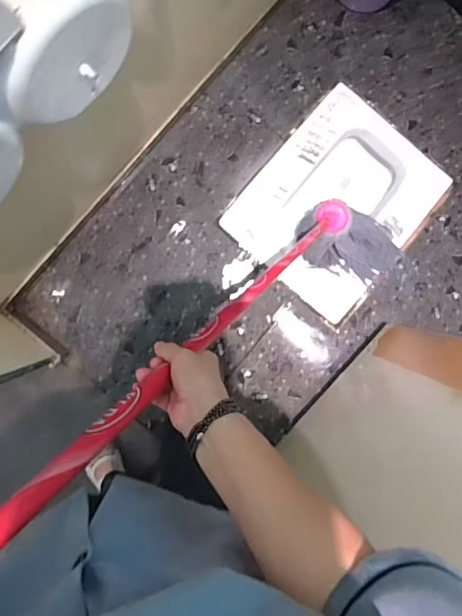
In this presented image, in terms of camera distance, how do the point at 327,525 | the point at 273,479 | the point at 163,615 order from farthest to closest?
the point at 273,479
the point at 327,525
the point at 163,615

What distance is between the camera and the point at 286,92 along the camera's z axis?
3.807 ft

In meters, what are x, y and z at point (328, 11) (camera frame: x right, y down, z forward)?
(0.248, -0.759, 1.140)

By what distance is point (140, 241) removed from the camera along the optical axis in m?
1.182

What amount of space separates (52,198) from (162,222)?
0.908 ft

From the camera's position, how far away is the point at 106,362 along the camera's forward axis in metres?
1.191

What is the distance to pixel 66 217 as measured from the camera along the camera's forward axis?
3.501ft

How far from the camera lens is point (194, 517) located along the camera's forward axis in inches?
21.38

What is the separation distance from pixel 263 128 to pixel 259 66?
15.6 centimetres

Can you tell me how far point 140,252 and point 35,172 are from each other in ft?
1.122

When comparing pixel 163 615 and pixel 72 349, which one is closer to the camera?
pixel 163 615

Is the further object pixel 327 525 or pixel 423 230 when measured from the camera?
pixel 423 230

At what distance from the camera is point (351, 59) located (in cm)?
115.9

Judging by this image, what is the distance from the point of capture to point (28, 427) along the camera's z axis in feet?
3.869

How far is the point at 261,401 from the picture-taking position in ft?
3.950

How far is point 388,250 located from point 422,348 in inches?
12.76

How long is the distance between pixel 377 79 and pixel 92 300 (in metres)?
0.914

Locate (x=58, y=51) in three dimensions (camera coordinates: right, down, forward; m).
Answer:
(-0.172, -0.257, 0.468)

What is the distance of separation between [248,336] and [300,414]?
0.230m

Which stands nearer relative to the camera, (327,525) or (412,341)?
(327,525)

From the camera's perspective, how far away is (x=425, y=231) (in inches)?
46.45

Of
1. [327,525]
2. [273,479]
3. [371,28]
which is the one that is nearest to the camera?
[327,525]

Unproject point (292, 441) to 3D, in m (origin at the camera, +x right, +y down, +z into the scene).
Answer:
(0.144, 0.305, 1.116)
